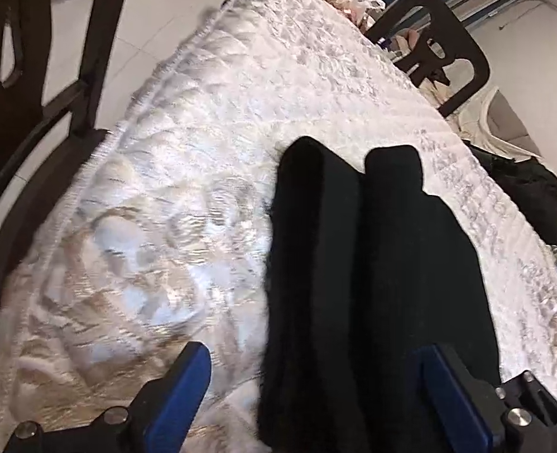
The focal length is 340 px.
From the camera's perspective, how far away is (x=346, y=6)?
55.74 inches

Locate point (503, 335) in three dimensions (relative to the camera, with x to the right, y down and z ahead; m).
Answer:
(0.276, 0.131, 0.341)

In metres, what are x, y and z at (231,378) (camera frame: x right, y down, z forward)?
(-0.019, 0.059, 0.124)

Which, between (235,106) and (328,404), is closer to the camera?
(328,404)

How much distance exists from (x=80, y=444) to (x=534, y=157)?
210.3 centimetres

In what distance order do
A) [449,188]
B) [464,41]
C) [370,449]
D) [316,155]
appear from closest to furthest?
1. [370,449]
2. [316,155]
3. [449,188]
4. [464,41]

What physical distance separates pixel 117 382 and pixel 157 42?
5.136 feet

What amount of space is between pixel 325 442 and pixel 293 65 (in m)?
0.28

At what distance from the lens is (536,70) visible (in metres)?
2.30

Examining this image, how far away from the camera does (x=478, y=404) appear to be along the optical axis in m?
0.07

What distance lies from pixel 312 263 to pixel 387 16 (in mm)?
882

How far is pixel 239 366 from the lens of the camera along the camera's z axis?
12.9 centimetres

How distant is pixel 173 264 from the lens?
0.426 feet

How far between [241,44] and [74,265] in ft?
0.66

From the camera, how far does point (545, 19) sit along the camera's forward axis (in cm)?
235.6

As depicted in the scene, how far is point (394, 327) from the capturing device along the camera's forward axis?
0.426ft

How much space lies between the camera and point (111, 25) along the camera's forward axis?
14.23 inches

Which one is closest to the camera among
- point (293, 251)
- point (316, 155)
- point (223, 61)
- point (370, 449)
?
point (370, 449)

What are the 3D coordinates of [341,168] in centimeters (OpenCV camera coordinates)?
(3.3, -3.1, 18.0)

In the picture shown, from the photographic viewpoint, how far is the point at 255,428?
0.389 ft

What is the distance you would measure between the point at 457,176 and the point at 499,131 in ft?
8.11

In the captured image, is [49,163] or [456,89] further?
[456,89]

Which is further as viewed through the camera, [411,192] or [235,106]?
[235,106]
